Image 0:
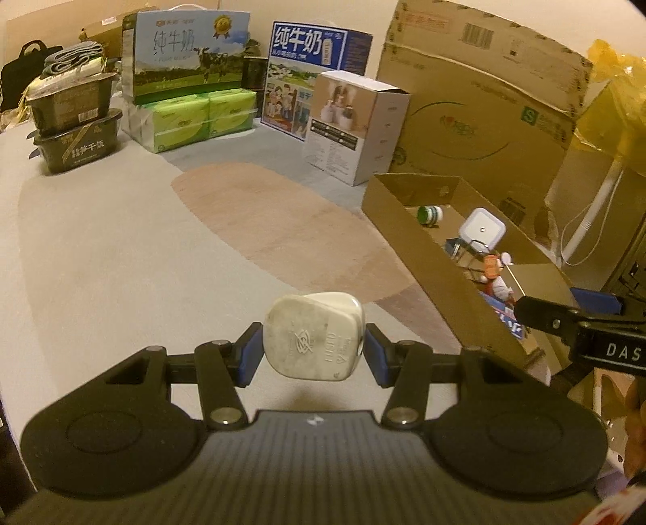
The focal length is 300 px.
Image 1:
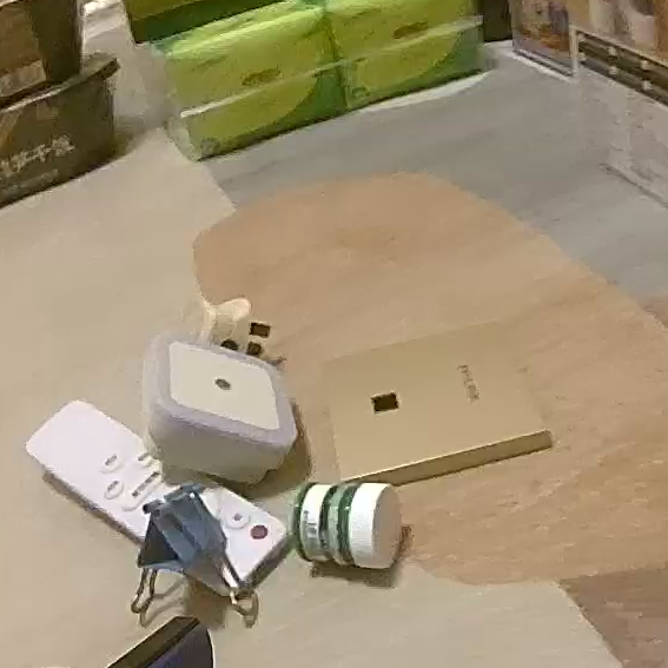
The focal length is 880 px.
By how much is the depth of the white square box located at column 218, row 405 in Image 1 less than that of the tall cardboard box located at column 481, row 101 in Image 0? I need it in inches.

2.8 inches

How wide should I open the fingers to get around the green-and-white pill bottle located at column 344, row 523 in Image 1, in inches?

1.6 inches

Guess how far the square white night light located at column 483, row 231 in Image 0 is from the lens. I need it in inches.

16.8 inches

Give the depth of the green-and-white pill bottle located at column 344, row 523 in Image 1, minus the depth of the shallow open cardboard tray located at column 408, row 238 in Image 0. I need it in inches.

-2.5 inches

